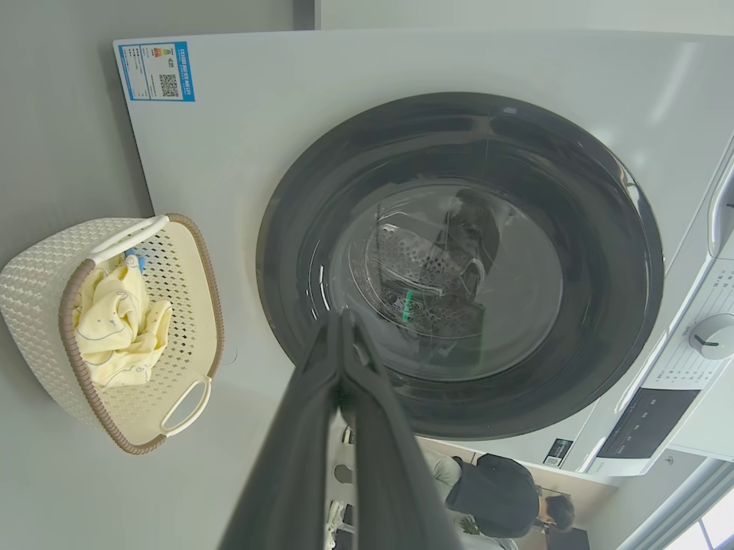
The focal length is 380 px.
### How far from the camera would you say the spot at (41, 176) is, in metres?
It's 0.44 metres away.

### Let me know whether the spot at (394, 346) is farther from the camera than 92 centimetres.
No.

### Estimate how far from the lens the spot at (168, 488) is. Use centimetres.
Maybe 79 centimetres.

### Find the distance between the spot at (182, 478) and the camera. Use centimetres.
The depth is 84 centimetres.

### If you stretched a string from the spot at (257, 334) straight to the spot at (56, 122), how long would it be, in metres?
I'd say 0.40 metres.

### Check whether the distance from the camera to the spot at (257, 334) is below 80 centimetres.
Yes.

